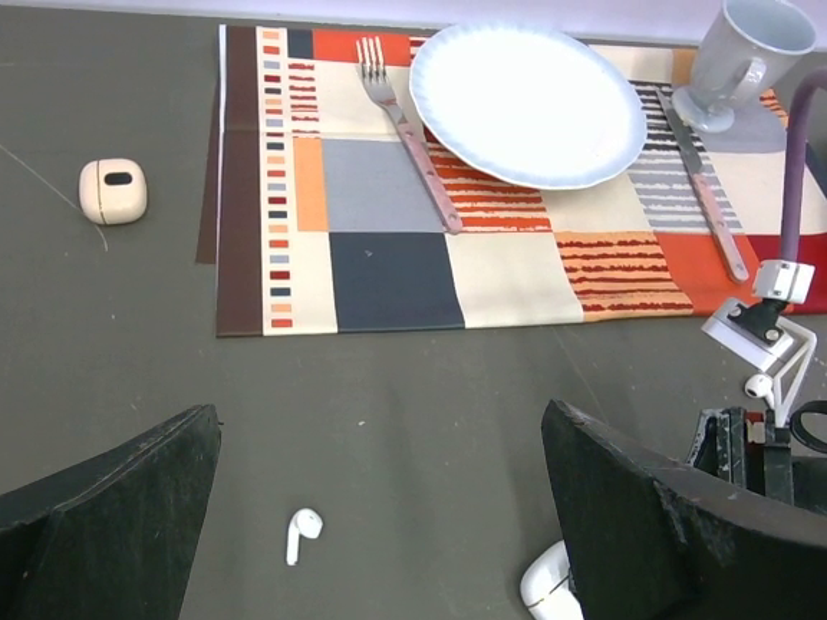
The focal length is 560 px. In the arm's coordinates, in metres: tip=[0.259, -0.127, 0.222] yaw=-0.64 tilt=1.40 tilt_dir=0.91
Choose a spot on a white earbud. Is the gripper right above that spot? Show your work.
White earbud: at (305, 524)
Spot straight below the gripper: (327, 553)
Gap right in the image ~ -0.014 m
Gap up in the image ~ 0.014 m
Image right, in the arm's axes = (cos(yaw), sin(yaw)) = (cos(-0.64), sin(-0.64)) = (0.802, -0.597)
Image up, in the arm's axes = (-sin(yaw), cos(yaw)) = (0.597, 0.802)
Move = gap right * image right + gap up * image up = -0.014 * (0.802, -0.597) + 0.014 * (0.597, 0.802) = (-0.003, 0.020) m
Target = tip + move = (0.259, -0.127) + (-0.003, 0.020) = (0.256, -0.107) m
Length of the move = sqrt((-0.003)**2 + 0.020**2) = 0.02022 m
Lined up (within 0.02 m)? 0.02022 >= 0.02, so no
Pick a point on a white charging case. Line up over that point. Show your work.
White charging case: at (114, 185)
Spot straight below the gripper: (327, 553)
Gap right in the image ~ -0.168 m
Gap up in the image ~ 0.239 m
Image right, in the arm's axes = (cos(yaw), sin(yaw)) = (cos(-0.64), sin(-0.64)) = (0.802, -0.597)
Image up, in the arm's axes = (-sin(yaw), cos(yaw)) = (0.597, 0.802)
Move = gap right * image right + gap up * image up = -0.168 * (0.802, -0.597) + 0.239 * (0.597, 0.802) = (0.008, 0.292) m
Target = tip + move = (0.259, -0.127) + (0.008, 0.292) = (0.267, 0.165) m
Length of the move = sqrt(0.008**2 + 0.292**2) = 0.292 m
Lined up already (within 0.02 m)? 0.292 >= 0.02, so no
